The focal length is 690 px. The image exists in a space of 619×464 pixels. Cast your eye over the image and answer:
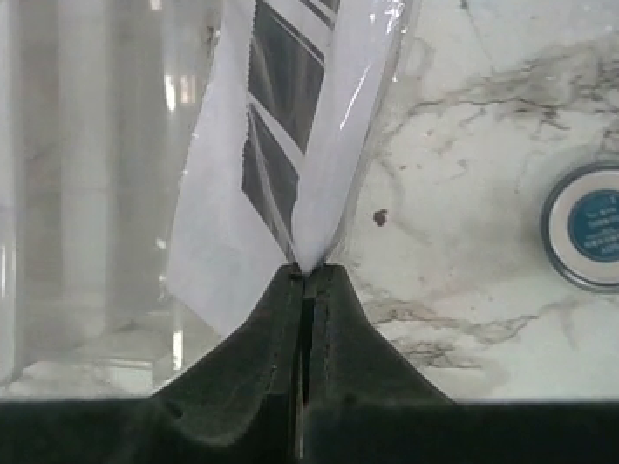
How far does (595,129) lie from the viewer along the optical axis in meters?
0.334

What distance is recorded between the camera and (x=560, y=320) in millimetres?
353

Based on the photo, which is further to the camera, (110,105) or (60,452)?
(110,105)

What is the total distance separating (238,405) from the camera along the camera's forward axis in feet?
0.255

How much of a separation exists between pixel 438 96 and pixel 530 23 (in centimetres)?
5.9

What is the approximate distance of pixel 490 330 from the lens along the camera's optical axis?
365mm

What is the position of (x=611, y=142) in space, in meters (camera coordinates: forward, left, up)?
(0.332, -0.151, 0.045)

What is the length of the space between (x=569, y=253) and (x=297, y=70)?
0.758 feet

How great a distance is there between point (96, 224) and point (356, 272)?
16.7cm

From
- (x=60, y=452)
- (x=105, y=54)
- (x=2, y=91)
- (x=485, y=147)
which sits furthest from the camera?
(x=105, y=54)

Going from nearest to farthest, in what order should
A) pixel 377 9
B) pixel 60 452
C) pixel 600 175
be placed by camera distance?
pixel 60 452
pixel 377 9
pixel 600 175

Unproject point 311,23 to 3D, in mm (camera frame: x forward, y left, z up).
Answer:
(130, 0, 40)

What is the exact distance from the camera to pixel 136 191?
16.40 inches

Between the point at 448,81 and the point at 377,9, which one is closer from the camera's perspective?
the point at 377,9

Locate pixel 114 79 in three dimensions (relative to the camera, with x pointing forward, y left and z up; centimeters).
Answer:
(41.2, 11.7, 9.2)

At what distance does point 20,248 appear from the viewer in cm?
29.2

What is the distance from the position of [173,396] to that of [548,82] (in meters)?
0.306

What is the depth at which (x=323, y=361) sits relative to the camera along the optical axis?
9.2 cm

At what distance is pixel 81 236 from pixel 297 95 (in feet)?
1.083

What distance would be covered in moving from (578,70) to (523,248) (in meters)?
0.095

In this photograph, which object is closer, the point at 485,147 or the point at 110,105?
the point at 485,147

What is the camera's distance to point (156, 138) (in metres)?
0.407

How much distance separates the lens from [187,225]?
0.565ft
